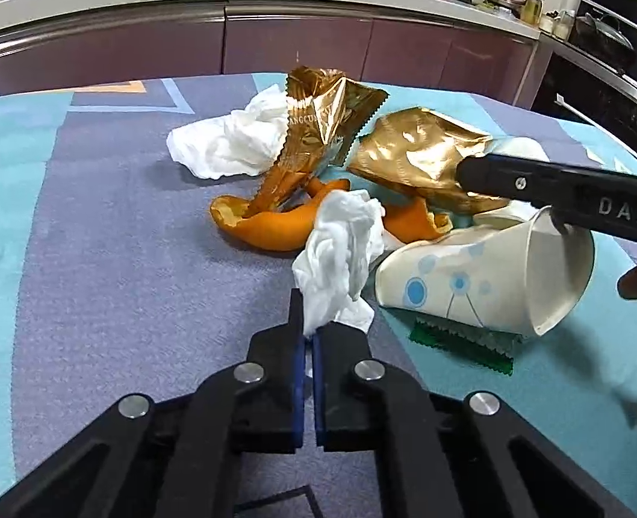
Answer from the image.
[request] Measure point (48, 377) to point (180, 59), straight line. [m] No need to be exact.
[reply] Around 0.52 m, point to point.
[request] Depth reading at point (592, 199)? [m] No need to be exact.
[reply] Somewhere near 0.11 m.
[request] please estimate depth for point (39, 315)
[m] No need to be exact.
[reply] Maybe 0.13 m.
